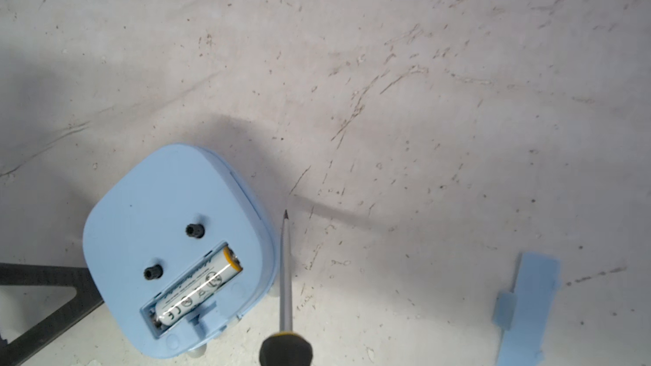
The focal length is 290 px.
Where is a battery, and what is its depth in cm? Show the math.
Position in the image: (219, 269)
Endpoints: (155, 322), (235, 256)
Apparent size = √((235 − 155)² + (322 − 256)²) = 104 px
Actual size ≈ 5.3 cm
Distance from the camera = focal length × actual size / apparent size = 290 × 5.3 / 104 = 14.8 cm
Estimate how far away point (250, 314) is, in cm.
17.7
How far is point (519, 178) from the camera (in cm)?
14.9
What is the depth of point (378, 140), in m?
0.164
